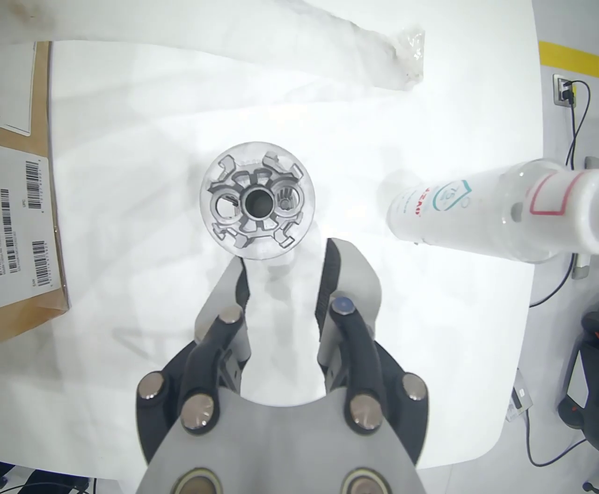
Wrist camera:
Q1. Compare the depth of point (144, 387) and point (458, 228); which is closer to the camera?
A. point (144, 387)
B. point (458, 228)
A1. A.

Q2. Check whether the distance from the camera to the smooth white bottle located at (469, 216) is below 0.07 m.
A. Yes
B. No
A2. B.

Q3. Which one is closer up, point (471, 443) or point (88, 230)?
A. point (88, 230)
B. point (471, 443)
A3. A.

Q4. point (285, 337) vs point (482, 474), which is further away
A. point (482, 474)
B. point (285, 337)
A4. A.

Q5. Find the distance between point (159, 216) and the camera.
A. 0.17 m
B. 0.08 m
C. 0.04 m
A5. A.

